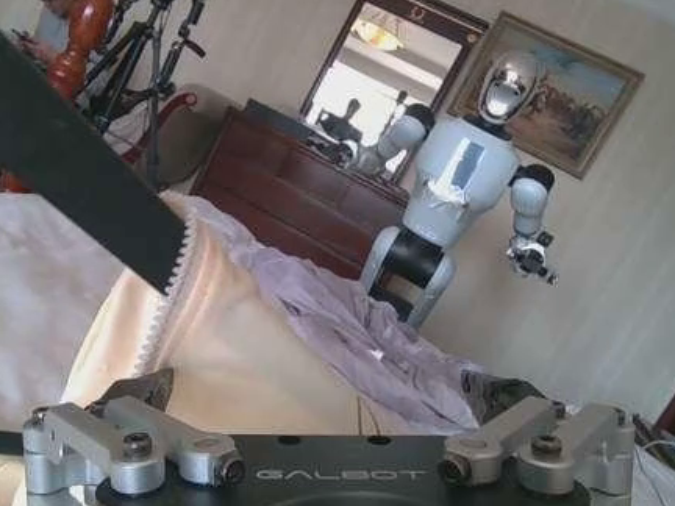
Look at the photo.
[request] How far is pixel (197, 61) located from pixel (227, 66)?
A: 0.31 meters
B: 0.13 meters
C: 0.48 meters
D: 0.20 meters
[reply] D
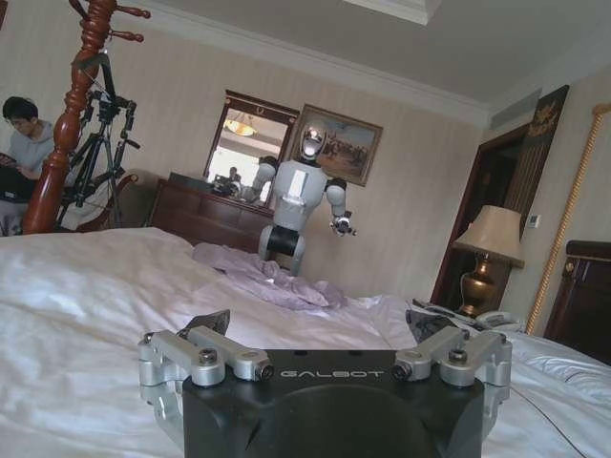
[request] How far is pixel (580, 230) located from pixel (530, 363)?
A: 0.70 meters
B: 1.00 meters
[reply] B
